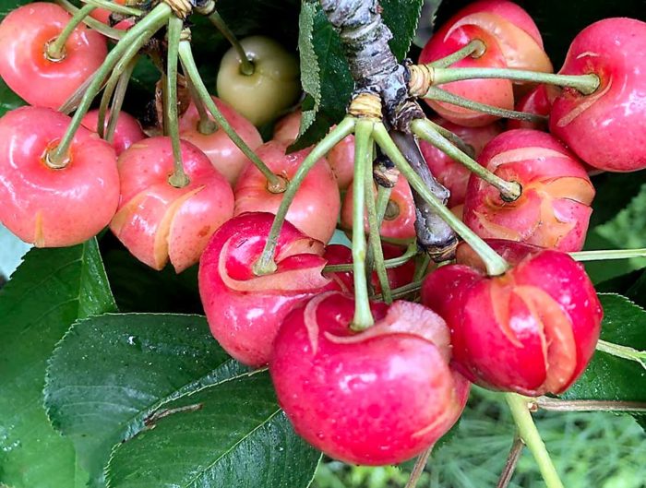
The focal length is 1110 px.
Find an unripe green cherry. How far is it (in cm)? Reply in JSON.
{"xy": [260, 82], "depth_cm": 20.4}
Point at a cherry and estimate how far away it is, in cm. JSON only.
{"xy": [367, 379], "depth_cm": 13.5}
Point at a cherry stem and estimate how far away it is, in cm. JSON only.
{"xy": [359, 223], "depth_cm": 13.8}
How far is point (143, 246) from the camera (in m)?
0.172
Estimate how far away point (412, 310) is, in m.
0.140
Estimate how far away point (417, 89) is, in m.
0.151
